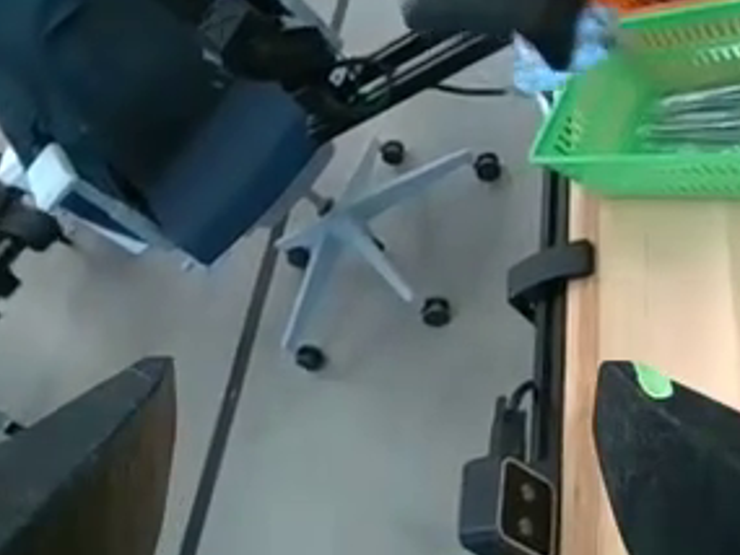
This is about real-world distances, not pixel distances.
Any idea how far the point at <380, 405> is from the point at <712, 195>?
1.40m
Estimate the camera's range to the point at <702, 164>.
0.46m
Checking: how far is the point at <32, 14> from my camera right now?
1.72m
Can you tell if the point at <424, 167> is closer to the camera than the point at <141, 341>?
yep
which is nearer, the point at <712, 195> or the point at <380, 405>
the point at <712, 195>
is the camera less than 4m away from the point at <268, 146>
yep
